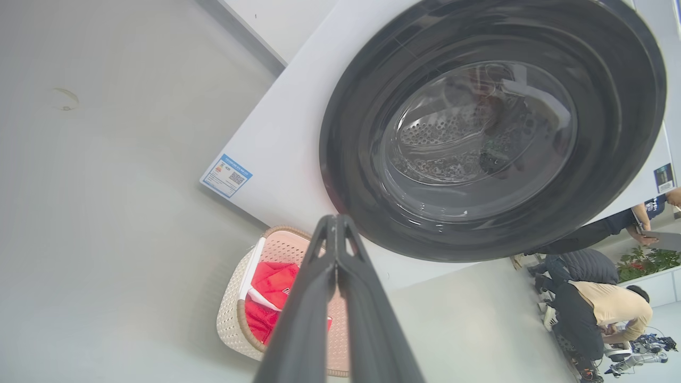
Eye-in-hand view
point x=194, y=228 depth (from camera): 57.0 centimetres
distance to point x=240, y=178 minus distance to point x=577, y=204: 14.6 centimetres
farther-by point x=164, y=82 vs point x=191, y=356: 23.1 centimetres
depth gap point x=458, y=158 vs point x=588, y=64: 19.0 centimetres
